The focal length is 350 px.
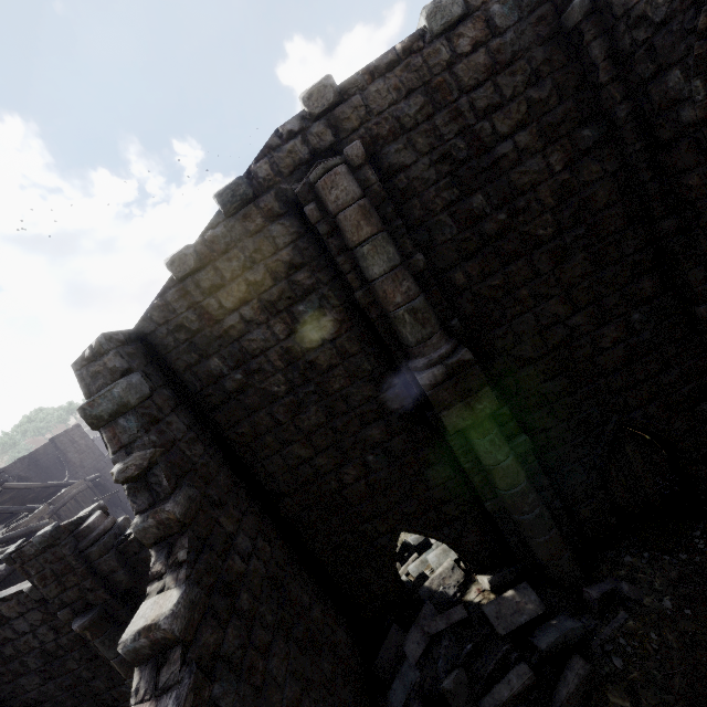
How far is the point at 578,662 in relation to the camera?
5.86 m

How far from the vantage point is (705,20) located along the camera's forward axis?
167 inches

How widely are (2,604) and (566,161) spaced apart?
15.2m

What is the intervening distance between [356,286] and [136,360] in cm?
417

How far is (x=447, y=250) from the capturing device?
252 inches

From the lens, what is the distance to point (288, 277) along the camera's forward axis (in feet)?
21.4

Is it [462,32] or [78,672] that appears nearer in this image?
[462,32]

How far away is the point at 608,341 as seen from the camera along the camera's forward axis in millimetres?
6680

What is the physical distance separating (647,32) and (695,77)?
93 cm

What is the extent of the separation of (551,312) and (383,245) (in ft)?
11.3

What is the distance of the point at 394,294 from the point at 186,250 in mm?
3824

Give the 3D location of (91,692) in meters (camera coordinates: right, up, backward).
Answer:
(-6.58, -8.49, -8.86)

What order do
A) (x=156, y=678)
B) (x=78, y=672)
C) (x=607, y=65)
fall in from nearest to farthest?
1. (x=156, y=678)
2. (x=607, y=65)
3. (x=78, y=672)

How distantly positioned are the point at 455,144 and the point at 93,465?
43624 mm

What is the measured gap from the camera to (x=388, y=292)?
600 cm

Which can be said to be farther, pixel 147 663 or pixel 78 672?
pixel 78 672

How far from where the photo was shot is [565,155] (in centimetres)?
602

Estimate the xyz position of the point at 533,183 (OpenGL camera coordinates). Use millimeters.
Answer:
(3116, 2944, -6137)

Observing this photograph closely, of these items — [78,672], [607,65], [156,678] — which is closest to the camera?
[156,678]

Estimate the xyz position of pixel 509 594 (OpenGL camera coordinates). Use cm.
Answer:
(312, -482, -705)

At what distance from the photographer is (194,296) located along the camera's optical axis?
6.62m

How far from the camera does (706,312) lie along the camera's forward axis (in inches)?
242

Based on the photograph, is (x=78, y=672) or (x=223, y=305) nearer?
(x=223, y=305)
